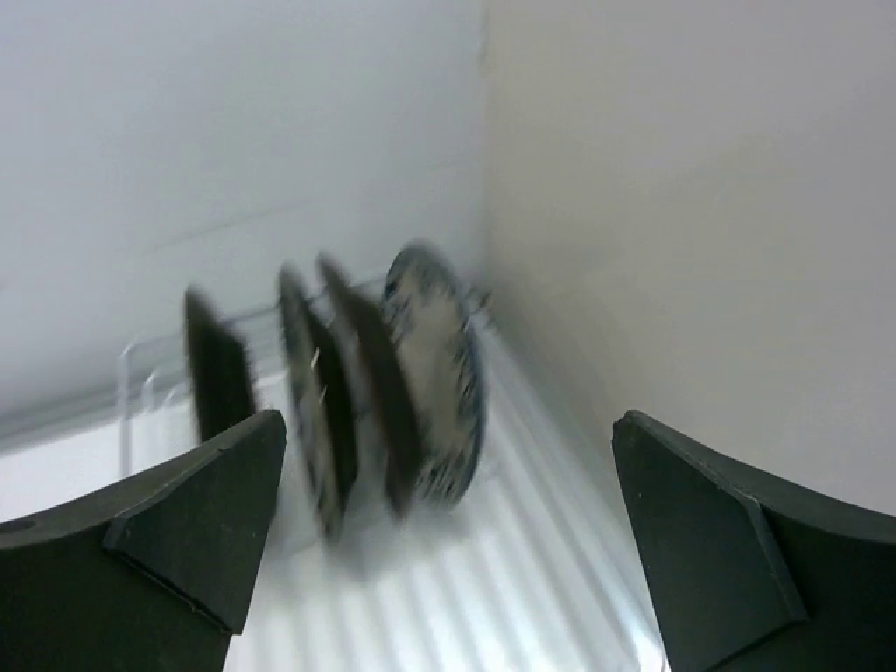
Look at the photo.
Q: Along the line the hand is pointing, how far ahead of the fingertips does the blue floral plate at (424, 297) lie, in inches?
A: around 9.3 inches
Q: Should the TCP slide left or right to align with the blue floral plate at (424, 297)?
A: left
